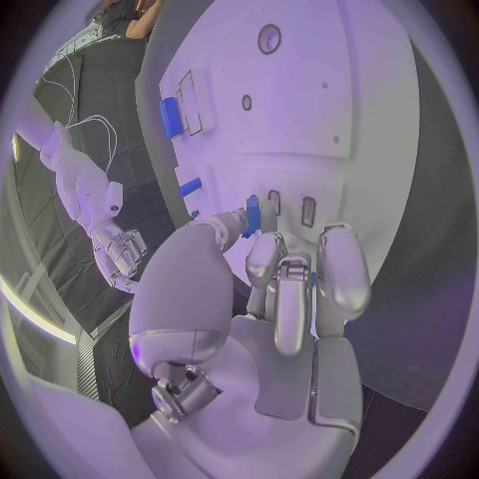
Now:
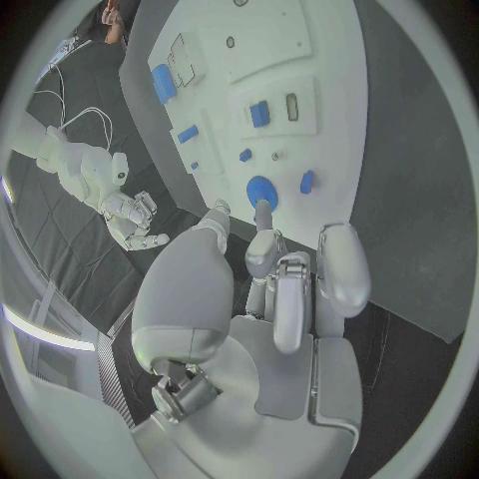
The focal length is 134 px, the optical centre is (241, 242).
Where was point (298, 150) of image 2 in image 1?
[306, 250]
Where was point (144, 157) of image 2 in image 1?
[150, 171]
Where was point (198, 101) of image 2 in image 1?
[204, 153]
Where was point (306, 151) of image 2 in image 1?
[314, 254]
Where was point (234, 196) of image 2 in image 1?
[232, 256]
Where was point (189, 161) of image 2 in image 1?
[190, 206]
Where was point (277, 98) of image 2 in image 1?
[293, 195]
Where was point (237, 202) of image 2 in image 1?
[234, 262]
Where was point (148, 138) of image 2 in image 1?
[154, 160]
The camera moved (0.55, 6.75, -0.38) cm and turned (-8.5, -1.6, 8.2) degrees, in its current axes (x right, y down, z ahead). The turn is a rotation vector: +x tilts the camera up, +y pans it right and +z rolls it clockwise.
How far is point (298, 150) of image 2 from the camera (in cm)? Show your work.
Match in image 1: (306, 250)
Lens distortion: too large to triangulate
Depth by eye ≈ 14.4 cm
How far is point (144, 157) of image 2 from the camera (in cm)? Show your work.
Match in image 1: (150, 171)
Lens distortion: too large to triangulate
Depth by eye ≈ 78.3 cm
